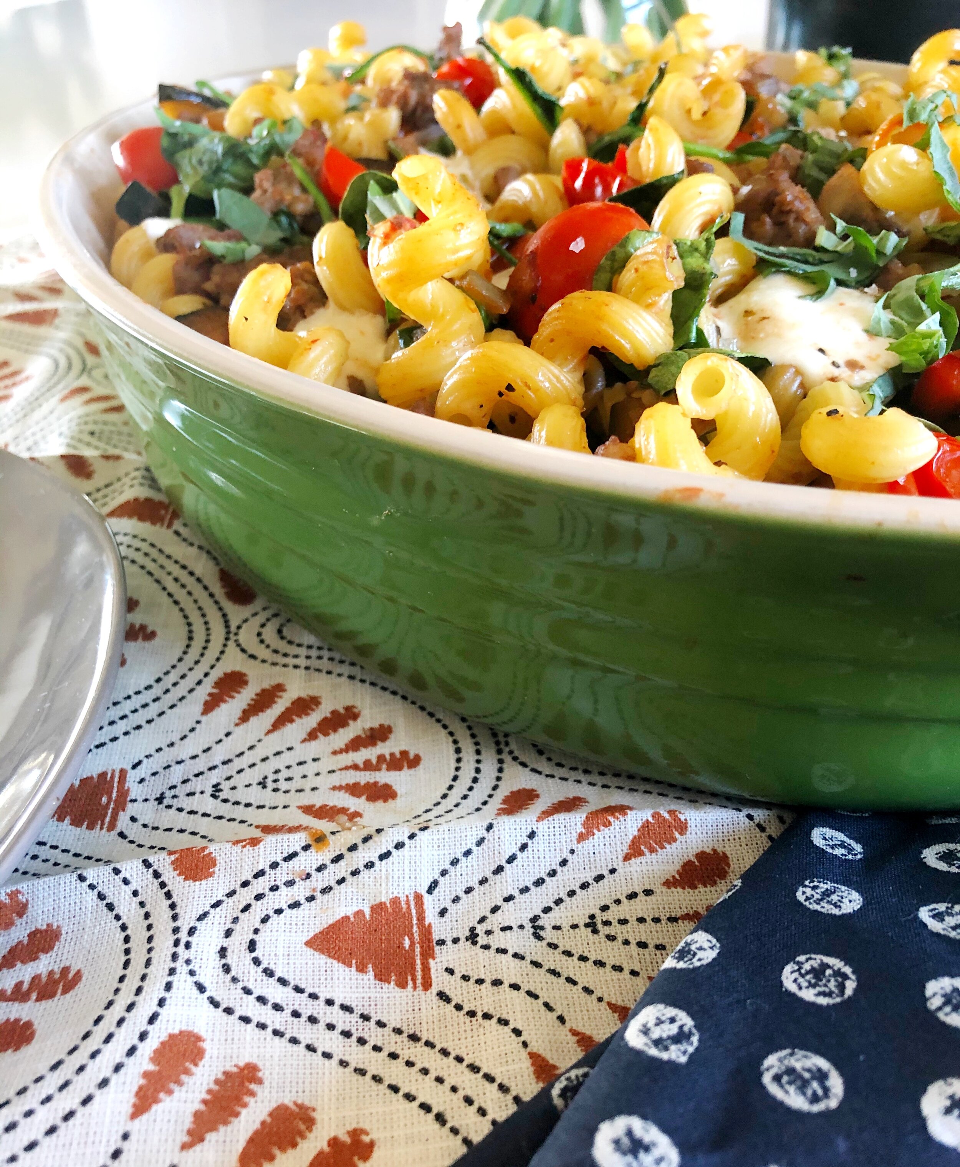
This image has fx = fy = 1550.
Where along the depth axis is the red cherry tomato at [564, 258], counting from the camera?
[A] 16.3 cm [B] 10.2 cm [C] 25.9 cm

[C]

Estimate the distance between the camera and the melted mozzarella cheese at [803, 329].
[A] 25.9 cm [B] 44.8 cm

[A]

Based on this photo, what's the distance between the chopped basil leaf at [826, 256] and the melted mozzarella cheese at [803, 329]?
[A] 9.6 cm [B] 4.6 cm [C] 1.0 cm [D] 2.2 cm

[D]

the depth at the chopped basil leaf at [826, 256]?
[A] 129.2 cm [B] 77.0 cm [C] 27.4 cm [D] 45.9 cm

[C]

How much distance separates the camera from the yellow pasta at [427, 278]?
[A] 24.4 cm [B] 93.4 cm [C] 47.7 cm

[A]

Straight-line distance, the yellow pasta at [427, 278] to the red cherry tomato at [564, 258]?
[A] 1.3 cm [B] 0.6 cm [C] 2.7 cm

[C]

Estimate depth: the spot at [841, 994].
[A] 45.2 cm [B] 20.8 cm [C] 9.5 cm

[B]

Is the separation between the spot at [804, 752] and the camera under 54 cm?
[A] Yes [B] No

[A]

